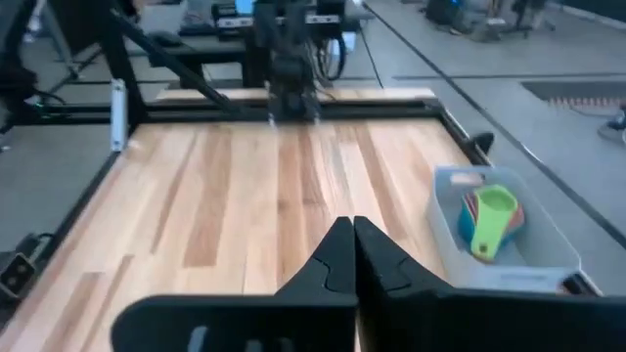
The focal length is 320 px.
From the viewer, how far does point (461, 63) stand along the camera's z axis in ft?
11.912

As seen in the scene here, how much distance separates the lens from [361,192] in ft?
1.910

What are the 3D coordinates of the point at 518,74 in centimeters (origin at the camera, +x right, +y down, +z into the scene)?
(218.9, -113.7, 344.4)

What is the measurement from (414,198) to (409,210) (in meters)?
0.033

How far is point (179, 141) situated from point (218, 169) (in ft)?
0.470

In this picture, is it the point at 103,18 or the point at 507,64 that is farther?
the point at 507,64

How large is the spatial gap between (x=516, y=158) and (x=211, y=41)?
2172 millimetres

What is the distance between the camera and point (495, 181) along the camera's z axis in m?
0.525

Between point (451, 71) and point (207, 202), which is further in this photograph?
point (451, 71)

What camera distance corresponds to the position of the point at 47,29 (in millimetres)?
2647

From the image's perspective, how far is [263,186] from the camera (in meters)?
0.585

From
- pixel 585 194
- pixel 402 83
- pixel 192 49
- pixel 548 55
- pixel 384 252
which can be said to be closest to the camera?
pixel 384 252

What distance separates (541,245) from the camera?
0.442 meters

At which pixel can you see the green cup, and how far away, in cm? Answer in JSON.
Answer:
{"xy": [489, 220], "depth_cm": 43.4}

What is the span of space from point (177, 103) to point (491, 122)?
8.360ft

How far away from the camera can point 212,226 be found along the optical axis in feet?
1.658

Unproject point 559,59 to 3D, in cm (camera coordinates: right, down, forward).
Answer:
(296.1, -146.9, 385.8)

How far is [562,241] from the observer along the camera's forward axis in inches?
15.95
